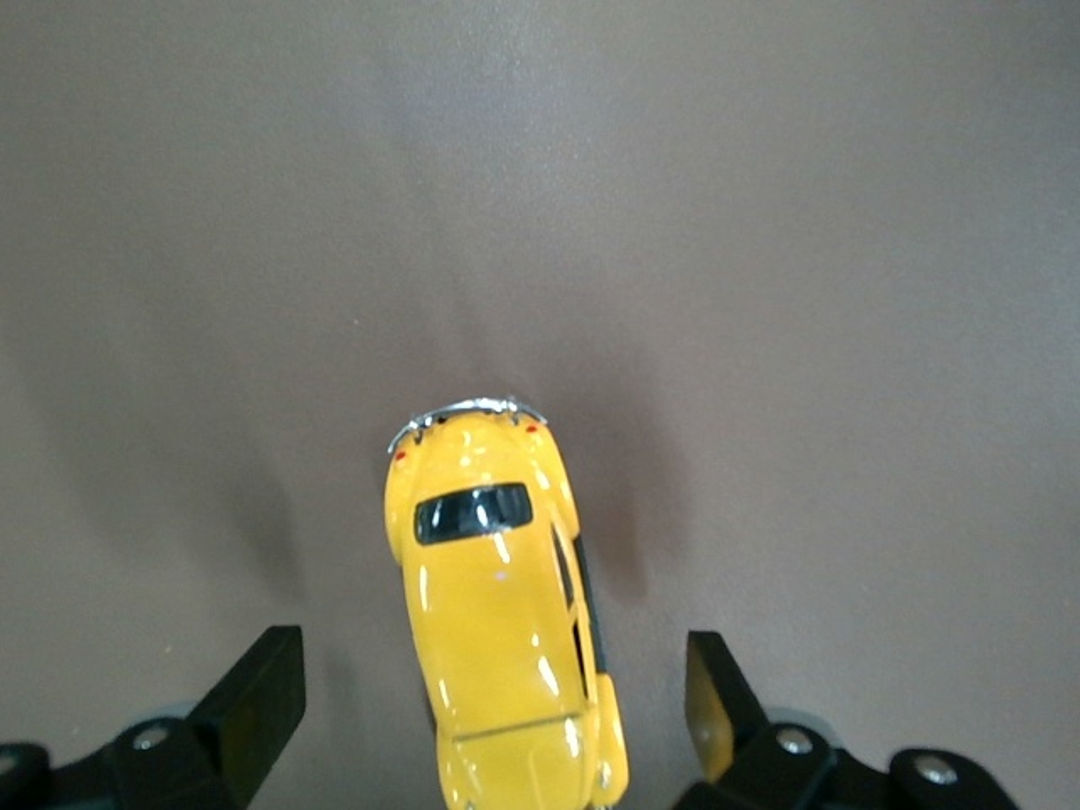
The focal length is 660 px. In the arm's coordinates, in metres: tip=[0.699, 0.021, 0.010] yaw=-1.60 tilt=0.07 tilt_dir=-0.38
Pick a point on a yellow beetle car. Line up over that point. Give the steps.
Yellow beetle car: at (502, 613)
Where the gripper would land: (501, 645)
Error right in the picture ≈ 0.002 m
Error up in the picture ≈ 0.016 m
Picture right, in the arm's axes = (cos(yaw), sin(yaw)) = (cos(-1.60), sin(-1.60)) = (-0.029, -1.000)
Picture up, in the arm's axes = (-sin(yaw), cos(yaw)) = (1.000, -0.029)
Move = error right × picture right + error up × picture up = 0.002 × (-0.029, -1.000) + 0.016 × (1.000, -0.029) = (0.016, -0.002) m
Target = tip + move = (0.699, 0.021) + (0.016, -0.002) = (0.715, 0.019) m
Length of the move = √(0.016² + (-0.002)²) = 0.016 m
Lined up before the move (within 0.02 m)? 0.016 < 0.02, so yes
